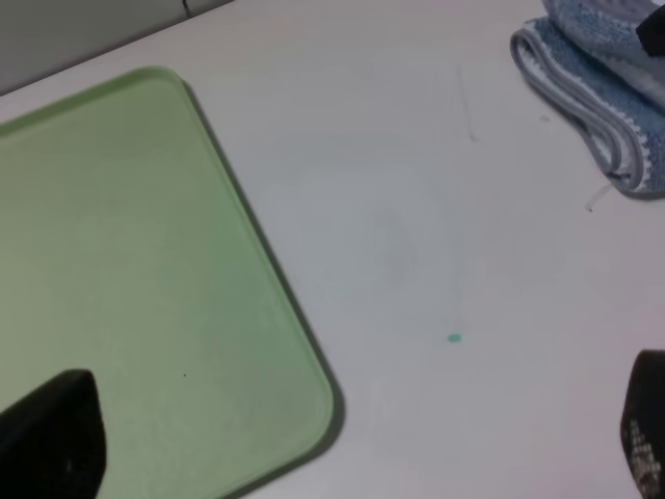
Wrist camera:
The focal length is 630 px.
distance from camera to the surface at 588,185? about 467 millimeters
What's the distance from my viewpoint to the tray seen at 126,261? about 480 millimeters
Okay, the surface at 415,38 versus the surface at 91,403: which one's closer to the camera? the surface at 91,403
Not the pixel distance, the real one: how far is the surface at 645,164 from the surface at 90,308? about 402 millimeters
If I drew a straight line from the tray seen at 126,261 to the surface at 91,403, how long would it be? about 396 millimeters
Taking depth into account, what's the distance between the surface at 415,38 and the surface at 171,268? about 291 millimeters
